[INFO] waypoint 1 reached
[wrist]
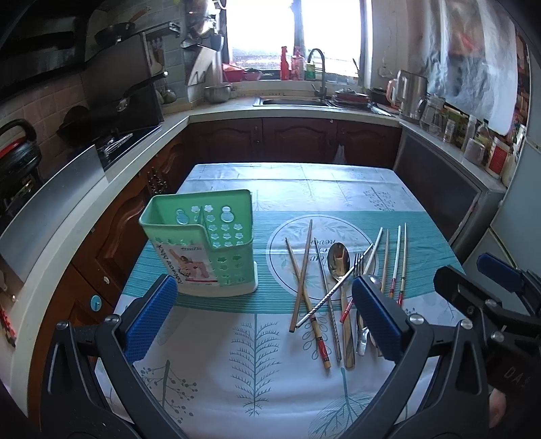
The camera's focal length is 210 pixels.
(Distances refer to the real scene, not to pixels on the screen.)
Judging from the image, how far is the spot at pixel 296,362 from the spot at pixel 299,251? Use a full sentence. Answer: The actual distance between the spot at pixel 296,362 and the spot at pixel 299,251 is close to 214 millimeters.
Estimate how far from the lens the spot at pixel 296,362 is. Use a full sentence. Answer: The image puts the spot at pixel 296,362 at a depth of 233 millimeters.
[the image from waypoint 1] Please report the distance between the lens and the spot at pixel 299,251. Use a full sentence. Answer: The z-distance from the camera to the spot at pixel 299,251 is 397 millimeters.
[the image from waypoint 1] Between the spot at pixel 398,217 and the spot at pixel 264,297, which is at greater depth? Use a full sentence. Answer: Of the spot at pixel 398,217 and the spot at pixel 264,297, the camera is farther from the spot at pixel 398,217.
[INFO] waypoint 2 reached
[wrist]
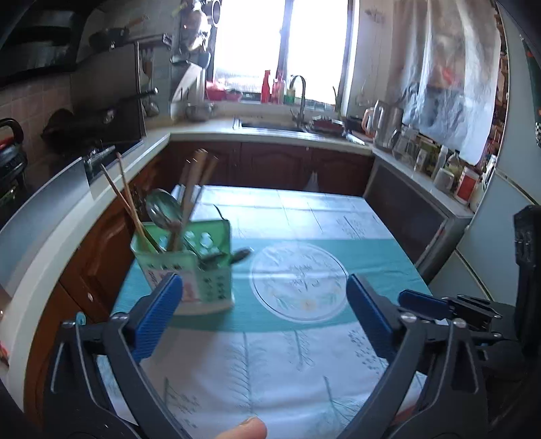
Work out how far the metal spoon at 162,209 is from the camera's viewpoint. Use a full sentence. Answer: Seen from the camera, the metal spoon at 162,209 lies at a depth of 249 millimeters.
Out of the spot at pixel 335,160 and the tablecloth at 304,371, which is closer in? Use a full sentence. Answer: Of the spot at pixel 335,160 and the tablecloth at 304,371, the one in front from the camera's view is the tablecloth at 304,371.
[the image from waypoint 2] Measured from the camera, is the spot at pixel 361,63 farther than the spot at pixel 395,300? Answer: yes
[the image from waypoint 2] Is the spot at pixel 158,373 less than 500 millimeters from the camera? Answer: yes
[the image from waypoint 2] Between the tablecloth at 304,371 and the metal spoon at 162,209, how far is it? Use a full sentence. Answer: In the real scene, the metal spoon at 162,209 and the tablecloth at 304,371 are separated by 323 millimeters, point to point.
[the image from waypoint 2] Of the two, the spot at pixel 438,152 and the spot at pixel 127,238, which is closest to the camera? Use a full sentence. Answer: Comparing how far the spot at pixel 438,152 and the spot at pixel 127,238 are from the camera, the nearer is the spot at pixel 127,238.
